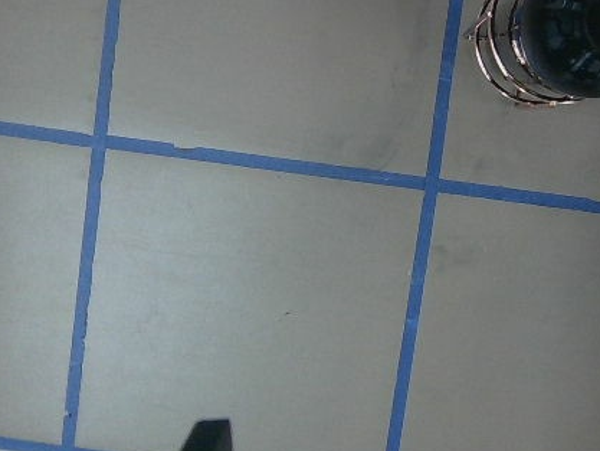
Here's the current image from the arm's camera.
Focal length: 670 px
Gripper needs to face the bottle located at (594, 25). What's the shift across and up/down, in inches?
=> Jog 3.2 inches to the right and 4.5 inches up.
Looking down the gripper's axis, how far ahead of the tips is the bottle located at (594, 25), in inches?
=> Estimated 5.6 inches.
